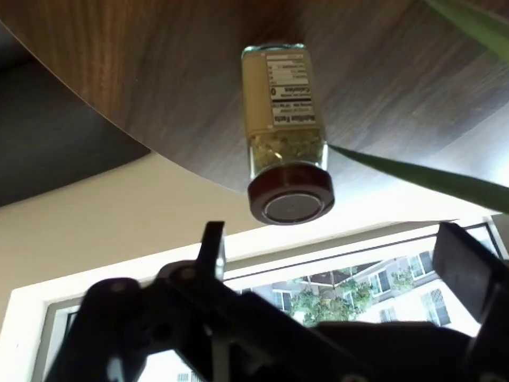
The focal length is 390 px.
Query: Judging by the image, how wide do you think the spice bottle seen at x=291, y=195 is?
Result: About 1.6 inches.
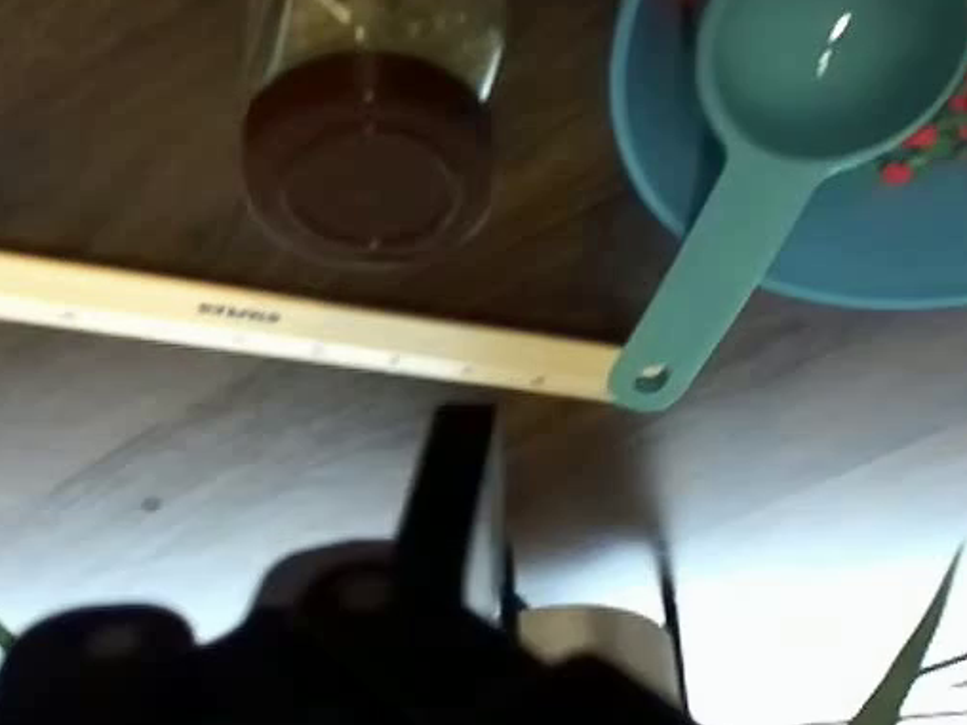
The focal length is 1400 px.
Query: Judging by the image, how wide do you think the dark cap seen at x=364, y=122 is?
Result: About 1.6 inches.
